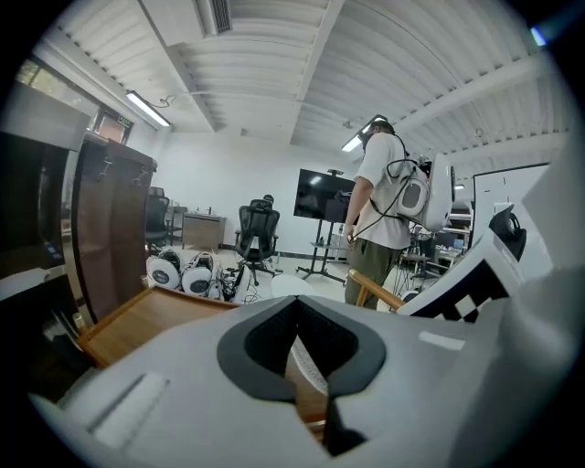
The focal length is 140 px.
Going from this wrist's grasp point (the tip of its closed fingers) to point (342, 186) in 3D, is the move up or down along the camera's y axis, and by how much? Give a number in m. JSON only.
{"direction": "up", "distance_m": 0.747}

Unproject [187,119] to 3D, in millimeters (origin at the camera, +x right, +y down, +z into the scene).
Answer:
(-2388, -2510, 2148)

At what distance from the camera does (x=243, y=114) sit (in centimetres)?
224.9

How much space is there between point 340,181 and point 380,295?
2050mm

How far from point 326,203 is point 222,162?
2.516 meters

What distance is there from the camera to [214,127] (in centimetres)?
249.8

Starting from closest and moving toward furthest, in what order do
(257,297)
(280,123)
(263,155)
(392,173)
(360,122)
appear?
(392,173) < (257,297) < (360,122) < (280,123) < (263,155)

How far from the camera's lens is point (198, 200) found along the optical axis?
2.710 meters

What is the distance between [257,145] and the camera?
289.5cm

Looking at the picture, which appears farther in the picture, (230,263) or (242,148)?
(242,148)

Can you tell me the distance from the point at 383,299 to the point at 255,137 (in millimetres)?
3685

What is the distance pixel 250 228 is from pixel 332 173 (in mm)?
1508

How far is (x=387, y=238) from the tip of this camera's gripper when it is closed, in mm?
743

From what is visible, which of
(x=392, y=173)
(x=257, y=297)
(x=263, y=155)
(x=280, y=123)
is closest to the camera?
(x=392, y=173)

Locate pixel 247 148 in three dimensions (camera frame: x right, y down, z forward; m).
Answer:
(-1.069, -1.896, 2.856)

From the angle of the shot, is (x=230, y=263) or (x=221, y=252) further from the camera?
(x=221, y=252)

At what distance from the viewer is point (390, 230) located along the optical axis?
65.6cm

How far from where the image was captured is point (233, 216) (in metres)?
2.908

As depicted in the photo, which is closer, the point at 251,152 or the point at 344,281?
the point at 344,281

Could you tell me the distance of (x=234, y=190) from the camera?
2.872 meters

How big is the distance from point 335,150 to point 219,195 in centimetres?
306.9

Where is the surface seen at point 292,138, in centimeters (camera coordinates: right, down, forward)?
(-0.4, -222.3, 299.5)

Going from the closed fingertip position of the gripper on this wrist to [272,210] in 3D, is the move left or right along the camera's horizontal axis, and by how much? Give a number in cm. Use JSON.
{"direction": "left", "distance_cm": 26.9}

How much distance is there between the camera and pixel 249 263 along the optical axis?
208.7cm

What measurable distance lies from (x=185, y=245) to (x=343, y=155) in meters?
4.469

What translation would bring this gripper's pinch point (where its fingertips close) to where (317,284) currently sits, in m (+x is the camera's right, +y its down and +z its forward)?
(0.369, 0.796, 1.901)

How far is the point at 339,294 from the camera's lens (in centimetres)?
178.9
